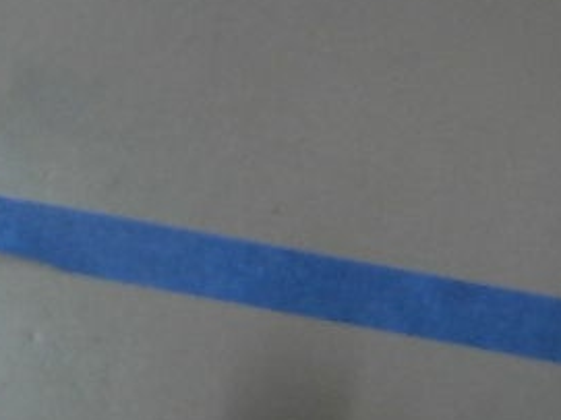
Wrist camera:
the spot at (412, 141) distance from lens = 0.145 m
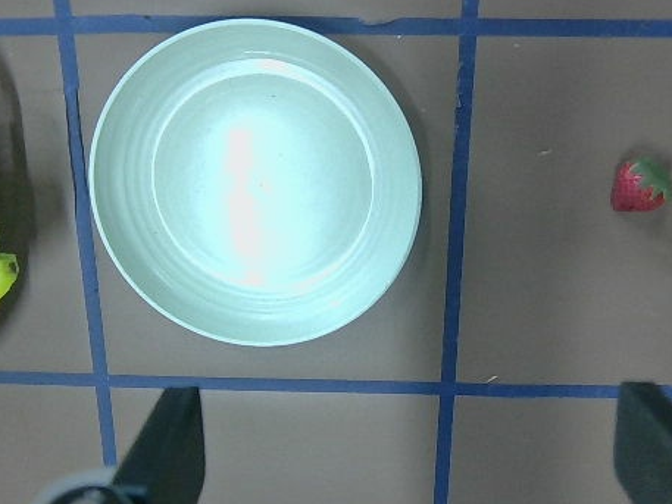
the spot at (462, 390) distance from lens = 0.468 m
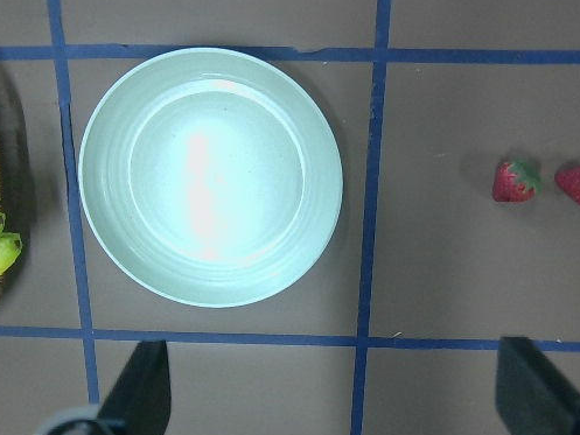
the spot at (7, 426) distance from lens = 0.508 m
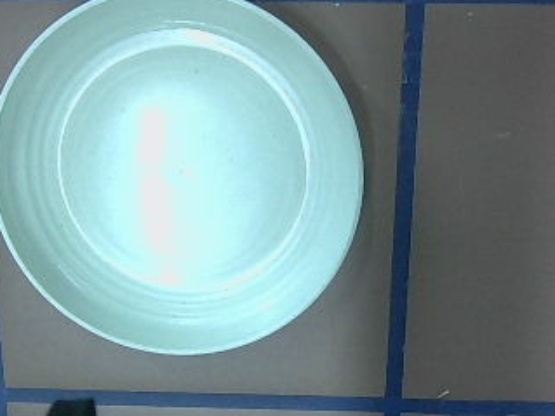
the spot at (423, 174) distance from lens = 0.443 m
